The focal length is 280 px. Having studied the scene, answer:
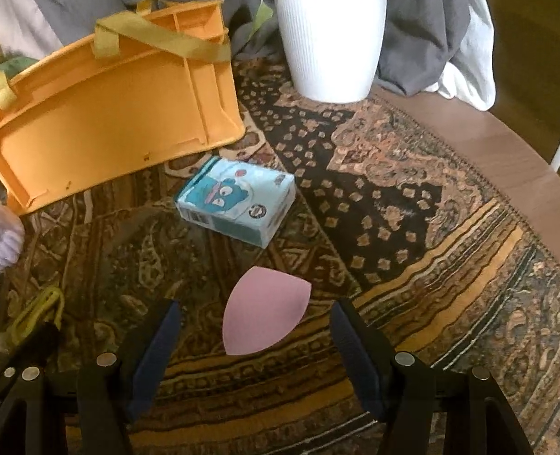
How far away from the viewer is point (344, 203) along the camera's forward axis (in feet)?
0.694

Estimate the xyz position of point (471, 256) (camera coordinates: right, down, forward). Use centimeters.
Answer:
(14.1, 2.1, 17.2)

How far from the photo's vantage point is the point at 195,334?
14.9cm

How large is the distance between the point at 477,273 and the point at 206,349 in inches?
7.32

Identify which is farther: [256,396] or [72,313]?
[72,313]

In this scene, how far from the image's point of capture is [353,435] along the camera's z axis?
0.109 m

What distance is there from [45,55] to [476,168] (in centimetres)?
62.7

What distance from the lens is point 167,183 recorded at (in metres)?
0.239

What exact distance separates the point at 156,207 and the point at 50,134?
132 mm

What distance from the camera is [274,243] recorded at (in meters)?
0.190

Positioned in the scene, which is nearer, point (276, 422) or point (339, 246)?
point (276, 422)

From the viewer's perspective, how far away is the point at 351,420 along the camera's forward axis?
11.5 centimetres

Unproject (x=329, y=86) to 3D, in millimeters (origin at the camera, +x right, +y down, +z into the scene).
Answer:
(64, -172, 312)

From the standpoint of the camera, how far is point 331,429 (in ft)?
0.369

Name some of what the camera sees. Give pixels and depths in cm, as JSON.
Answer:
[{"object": "pink teardrop sponge", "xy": [264, 311], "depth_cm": 13.0}]

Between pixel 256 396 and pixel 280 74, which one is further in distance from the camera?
pixel 280 74

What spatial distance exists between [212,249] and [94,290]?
9.4cm

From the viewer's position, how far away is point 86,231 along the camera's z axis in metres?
0.206
